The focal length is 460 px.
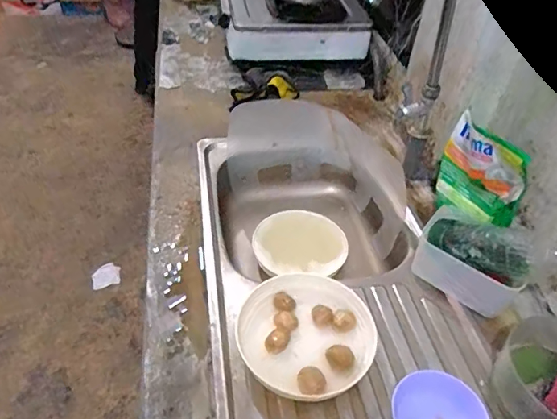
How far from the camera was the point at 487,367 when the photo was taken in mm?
641

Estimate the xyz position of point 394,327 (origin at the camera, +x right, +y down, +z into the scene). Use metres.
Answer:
(0.176, 0.178, 0.694)

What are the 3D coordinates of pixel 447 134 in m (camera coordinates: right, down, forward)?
(0.298, -0.132, 0.813)

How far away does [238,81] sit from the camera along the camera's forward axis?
3.717 ft

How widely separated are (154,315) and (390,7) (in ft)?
3.005

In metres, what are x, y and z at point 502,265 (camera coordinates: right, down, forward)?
(0.314, 0.078, 0.644)

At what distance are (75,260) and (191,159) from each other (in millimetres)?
1042

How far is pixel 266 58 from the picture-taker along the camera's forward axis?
3.928 ft

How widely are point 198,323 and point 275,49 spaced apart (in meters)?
0.796

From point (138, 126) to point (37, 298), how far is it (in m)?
1.074

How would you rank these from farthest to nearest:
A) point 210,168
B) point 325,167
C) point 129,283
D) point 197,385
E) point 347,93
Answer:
point 129,283 → point 347,93 → point 325,167 → point 210,168 → point 197,385

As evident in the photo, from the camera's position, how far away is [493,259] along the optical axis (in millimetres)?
653

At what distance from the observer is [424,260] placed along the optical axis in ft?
2.344

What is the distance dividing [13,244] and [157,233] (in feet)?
4.185

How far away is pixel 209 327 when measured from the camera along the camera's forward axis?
661 mm

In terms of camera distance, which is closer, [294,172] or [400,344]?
[400,344]

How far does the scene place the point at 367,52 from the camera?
1203 millimetres

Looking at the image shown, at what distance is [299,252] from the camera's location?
0.884 metres

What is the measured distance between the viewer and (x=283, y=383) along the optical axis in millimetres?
603

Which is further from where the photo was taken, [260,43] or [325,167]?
[260,43]

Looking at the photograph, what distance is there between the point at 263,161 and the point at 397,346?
18.81 inches

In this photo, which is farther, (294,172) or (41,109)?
(41,109)

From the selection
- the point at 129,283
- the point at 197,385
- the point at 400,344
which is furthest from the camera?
the point at 129,283
